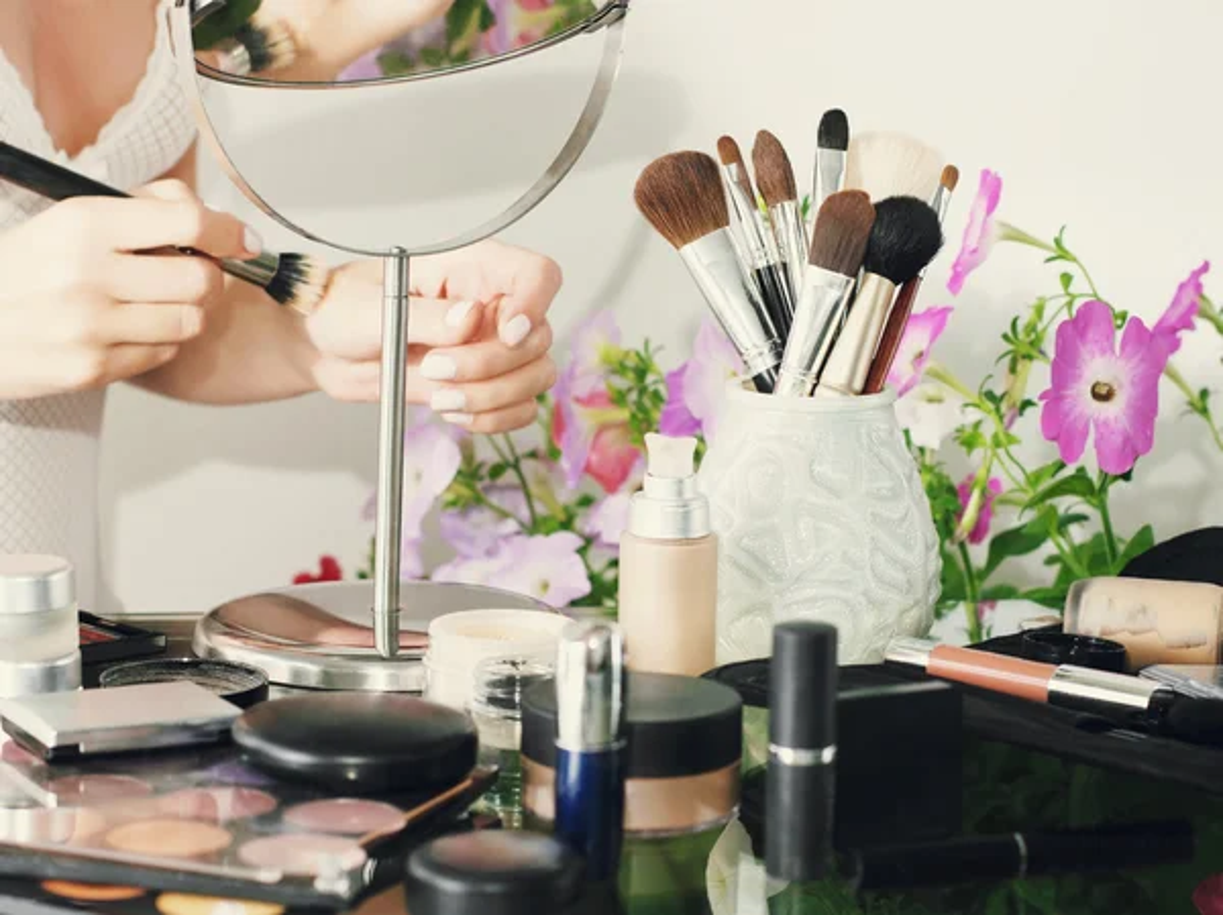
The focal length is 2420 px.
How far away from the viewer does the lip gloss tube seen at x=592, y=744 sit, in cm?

74.8 cm

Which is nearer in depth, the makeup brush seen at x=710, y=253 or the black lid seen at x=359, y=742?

The black lid

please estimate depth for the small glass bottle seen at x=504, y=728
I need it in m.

0.832 m

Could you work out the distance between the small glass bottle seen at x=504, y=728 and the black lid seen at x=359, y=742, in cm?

8.1 cm

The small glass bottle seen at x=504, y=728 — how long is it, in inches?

2.2 in

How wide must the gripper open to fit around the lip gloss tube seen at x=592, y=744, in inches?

0.8 in

